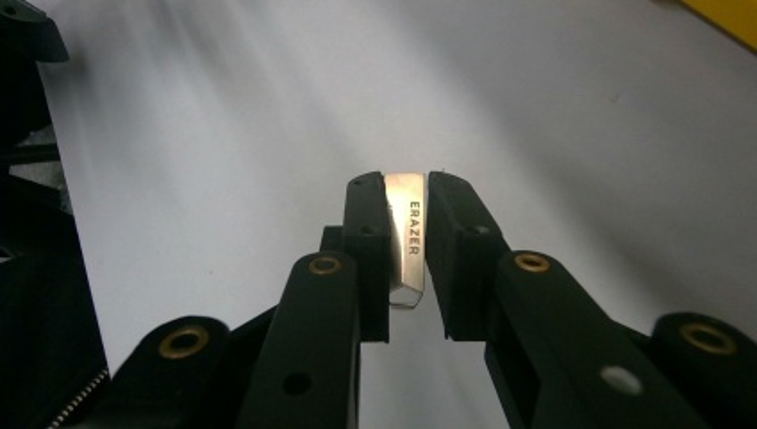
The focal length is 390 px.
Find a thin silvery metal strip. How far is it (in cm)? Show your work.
Pixel: (406, 185)
Opposite edges: (404, 174), (404, 308)
Size in pixels = 308 − 174 = 134 px
Actual size ≈ 3.5 cm
Depth = focal length × actual size ÷ size in pixels = 390 × 3.5 ÷ 134 = 10.2 cm
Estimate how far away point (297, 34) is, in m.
0.206
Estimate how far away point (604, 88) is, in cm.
14.6
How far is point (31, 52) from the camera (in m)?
0.151
